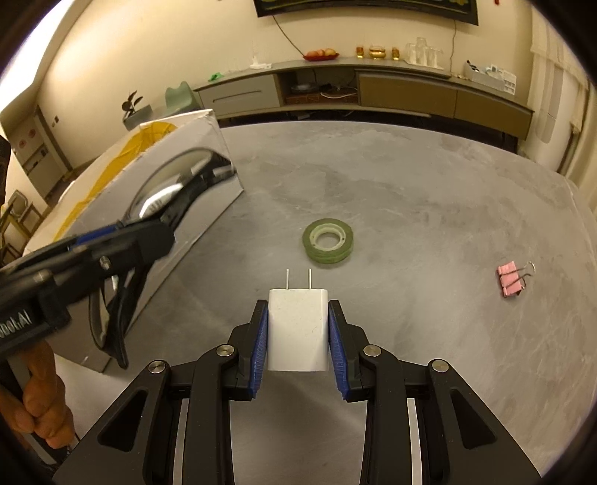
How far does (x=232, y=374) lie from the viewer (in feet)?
0.225

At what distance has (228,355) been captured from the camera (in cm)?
7.3

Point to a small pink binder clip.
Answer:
[510, 278]

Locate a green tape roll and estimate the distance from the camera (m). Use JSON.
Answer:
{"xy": [327, 241], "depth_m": 0.219}

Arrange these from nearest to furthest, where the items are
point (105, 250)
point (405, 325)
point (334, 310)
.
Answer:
point (105, 250) < point (334, 310) < point (405, 325)

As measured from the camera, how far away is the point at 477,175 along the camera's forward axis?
24.9cm

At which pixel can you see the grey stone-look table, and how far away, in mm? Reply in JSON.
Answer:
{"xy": [410, 194], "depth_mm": 244}

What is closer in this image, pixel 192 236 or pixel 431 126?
pixel 192 236

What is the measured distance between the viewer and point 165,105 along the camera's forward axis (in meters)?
1.703

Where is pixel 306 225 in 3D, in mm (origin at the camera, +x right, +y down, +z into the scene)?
(12, -23, 242)

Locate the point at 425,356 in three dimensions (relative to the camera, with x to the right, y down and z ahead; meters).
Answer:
(0.099, 0.084, 0.142)

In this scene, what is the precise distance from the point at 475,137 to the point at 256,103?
150.3 centimetres

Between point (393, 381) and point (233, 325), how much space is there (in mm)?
155

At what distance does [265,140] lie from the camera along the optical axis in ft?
1.272

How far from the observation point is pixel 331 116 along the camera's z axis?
4.558 feet

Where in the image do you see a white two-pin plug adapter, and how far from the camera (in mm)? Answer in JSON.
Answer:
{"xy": [297, 328], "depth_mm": 104}

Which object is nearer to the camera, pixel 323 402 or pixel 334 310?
pixel 334 310

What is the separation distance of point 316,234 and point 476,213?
7.82 inches

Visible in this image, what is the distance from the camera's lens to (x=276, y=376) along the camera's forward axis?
15.4 cm

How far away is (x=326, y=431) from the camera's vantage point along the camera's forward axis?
0.403 ft

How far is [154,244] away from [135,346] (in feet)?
0.566
